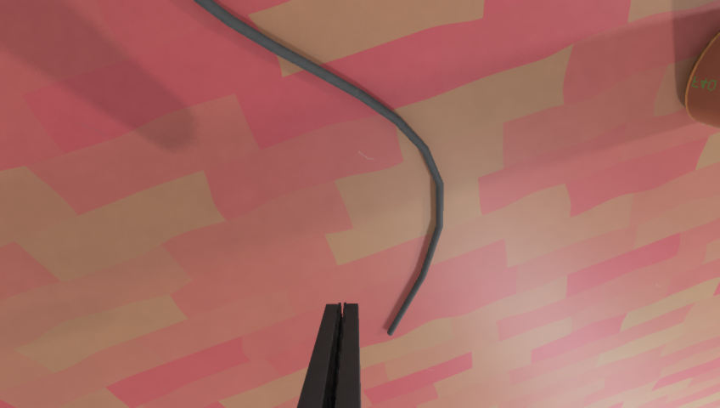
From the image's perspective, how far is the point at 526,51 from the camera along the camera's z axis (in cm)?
13.5

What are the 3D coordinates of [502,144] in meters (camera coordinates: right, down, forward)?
(0.065, -0.027, 0.156)

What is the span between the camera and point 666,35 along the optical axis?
0.144 metres

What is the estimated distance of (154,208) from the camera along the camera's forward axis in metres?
0.138

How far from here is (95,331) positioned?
0.164 m

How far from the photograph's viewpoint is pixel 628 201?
19.3 centimetres

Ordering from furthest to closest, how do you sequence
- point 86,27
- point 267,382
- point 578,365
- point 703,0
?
point 578,365 > point 267,382 > point 703,0 > point 86,27

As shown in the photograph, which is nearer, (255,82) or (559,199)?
(255,82)

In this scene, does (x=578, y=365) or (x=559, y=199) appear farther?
(x=578, y=365)

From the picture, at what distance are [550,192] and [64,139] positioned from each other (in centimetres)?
21.0

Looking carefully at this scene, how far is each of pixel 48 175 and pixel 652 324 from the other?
1.288 feet

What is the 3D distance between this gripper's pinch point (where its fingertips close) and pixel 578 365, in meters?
0.262

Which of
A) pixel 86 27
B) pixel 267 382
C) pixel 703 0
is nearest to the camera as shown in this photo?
pixel 86 27

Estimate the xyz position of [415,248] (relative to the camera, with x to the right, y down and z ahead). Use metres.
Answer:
(0.029, 0.023, 0.178)

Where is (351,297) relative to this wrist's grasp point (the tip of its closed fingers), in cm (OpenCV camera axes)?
(0.1, 0.9, 6.0)

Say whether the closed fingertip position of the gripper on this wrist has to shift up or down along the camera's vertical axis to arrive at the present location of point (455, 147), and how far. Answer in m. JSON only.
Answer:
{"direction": "up", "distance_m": 0.068}

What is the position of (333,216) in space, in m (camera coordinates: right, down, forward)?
(-0.012, 0.006, 0.157)

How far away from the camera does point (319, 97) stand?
0.421 feet

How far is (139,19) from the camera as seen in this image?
105 mm

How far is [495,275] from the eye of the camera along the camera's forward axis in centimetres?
20.3

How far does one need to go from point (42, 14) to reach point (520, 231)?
213 millimetres

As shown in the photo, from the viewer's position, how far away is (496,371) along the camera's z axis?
26.2 centimetres

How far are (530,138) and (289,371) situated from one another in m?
0.188

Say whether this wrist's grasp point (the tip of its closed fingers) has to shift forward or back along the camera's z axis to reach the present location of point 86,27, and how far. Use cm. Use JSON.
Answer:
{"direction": "back", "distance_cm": 2.4}

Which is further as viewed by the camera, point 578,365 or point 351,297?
point 578,365

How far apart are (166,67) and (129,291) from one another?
0.104 m

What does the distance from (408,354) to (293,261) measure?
115mm
